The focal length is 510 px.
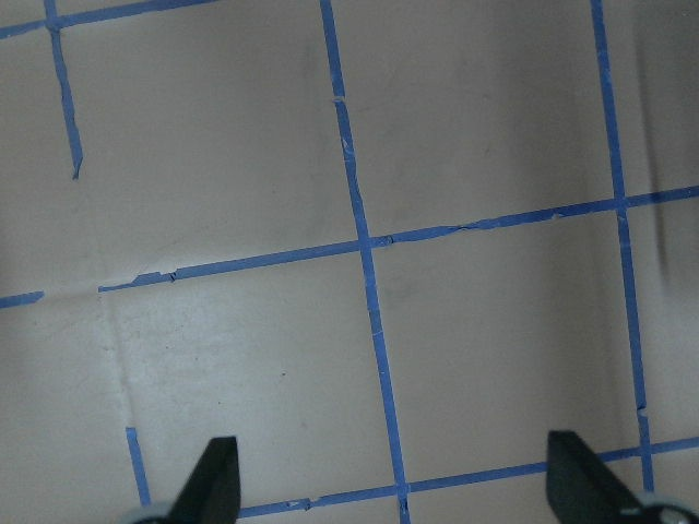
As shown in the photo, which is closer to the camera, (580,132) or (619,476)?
(580,132)

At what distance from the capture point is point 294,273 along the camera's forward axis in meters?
0.47

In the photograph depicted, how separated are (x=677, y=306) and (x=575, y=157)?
17.1cm

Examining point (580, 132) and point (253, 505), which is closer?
point (580, 132)

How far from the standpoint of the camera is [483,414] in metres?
0.48

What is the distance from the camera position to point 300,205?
465 mm

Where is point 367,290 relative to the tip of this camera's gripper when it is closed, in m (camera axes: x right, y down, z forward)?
(0.003, -0.031, 0.313)

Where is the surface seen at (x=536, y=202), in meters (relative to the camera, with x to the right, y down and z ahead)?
(0.170, -0.055, 0.466)

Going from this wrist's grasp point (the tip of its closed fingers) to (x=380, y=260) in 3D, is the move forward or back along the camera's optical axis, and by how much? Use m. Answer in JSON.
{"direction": "forward", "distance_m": 0.310}

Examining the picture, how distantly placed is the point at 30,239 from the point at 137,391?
0.17m

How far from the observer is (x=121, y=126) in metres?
0.46

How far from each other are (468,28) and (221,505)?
44.3cm

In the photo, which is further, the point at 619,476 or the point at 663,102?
the point at 619,476

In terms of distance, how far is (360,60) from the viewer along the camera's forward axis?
45.4cm

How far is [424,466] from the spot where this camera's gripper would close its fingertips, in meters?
0.36

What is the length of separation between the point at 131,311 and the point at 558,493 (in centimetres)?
42.6

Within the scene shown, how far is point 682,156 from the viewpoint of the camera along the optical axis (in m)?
0.46

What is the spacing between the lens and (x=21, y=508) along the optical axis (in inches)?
19.33

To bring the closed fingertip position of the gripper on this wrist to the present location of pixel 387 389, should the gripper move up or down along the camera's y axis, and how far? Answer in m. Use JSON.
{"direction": "down", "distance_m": 0.063}

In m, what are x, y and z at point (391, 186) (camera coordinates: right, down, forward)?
(0.036, -0.069, 0.464)

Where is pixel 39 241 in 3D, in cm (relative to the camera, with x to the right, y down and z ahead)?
(-28.8, -1.9, 46.7)

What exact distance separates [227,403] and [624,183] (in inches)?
16.58

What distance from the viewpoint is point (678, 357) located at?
0.48 meters

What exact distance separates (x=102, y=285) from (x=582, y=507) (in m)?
0.45

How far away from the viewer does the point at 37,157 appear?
1.510ft
